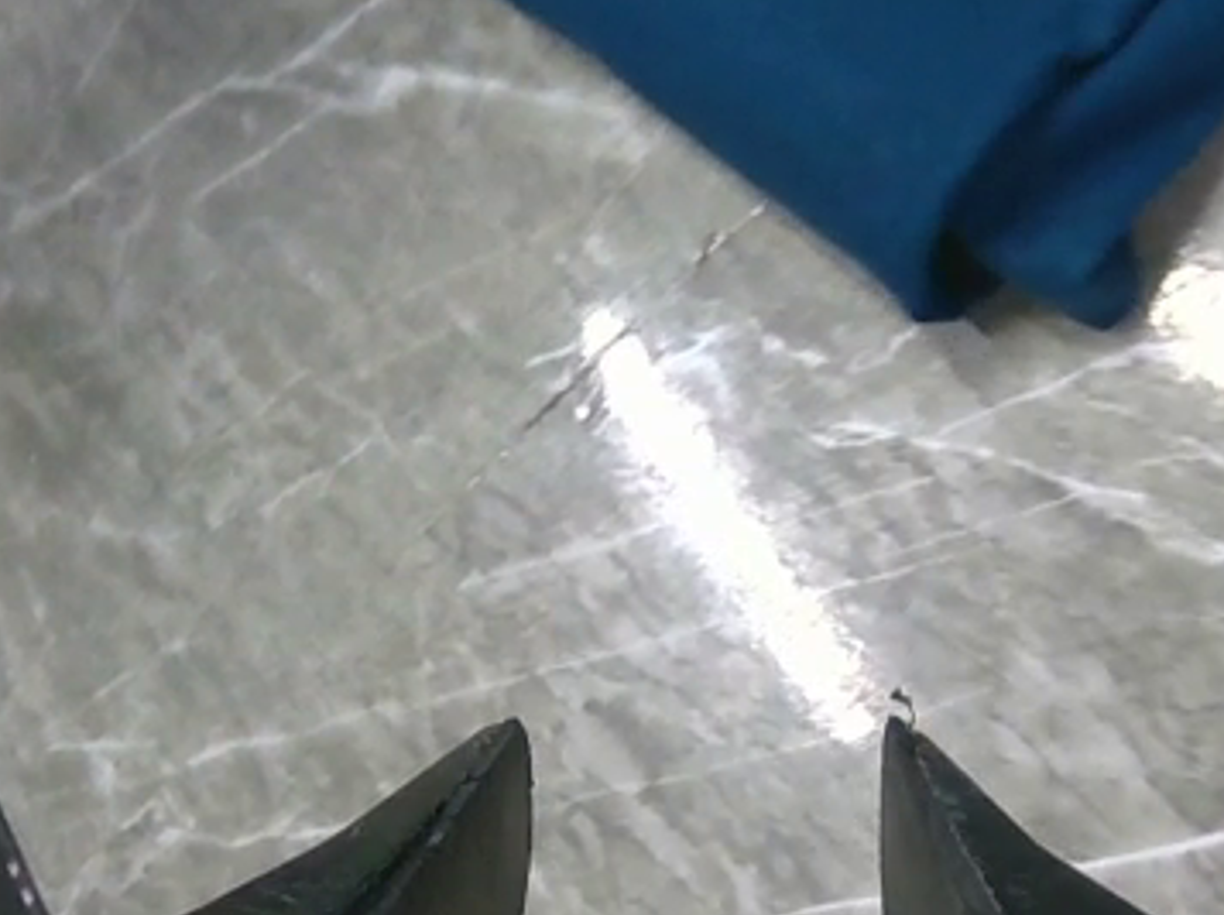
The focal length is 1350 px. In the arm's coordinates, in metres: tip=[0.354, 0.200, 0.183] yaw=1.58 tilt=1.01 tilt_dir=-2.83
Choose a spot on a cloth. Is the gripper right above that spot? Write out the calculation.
Cloth: pixel (951, 8)
Where the gripper would land: (1050, 724)
Error right in the picture ≈ -0.010 m
Error up in the picture ≈ 0.151 m
Picture right, in the arm's axes = (cos(yaw), sin(yaw)) = (cos(1.58), sin(1.58)) = (-0.009, 1.000)
Picture up, in the arm's axes = (-sin(yaw), cos(yaw)) = (-1.000, -0.009)
Move = error right * picture right + error up * picture up = -0.010 * (-0.009, 1.000) + 0.151 * (-1.000, -0.009) = (-0.151, -0.011) m
Goal = tip + move = (0.354, 0.200) + (-0.151, -0.011) = (0.203, 0.189) m
Distance to move = sqrt((-0.151)^2 + (-0.011)^2) = 0.151 m
Lined up (within 0.02 m)? 0.151 >= 0.02, so no
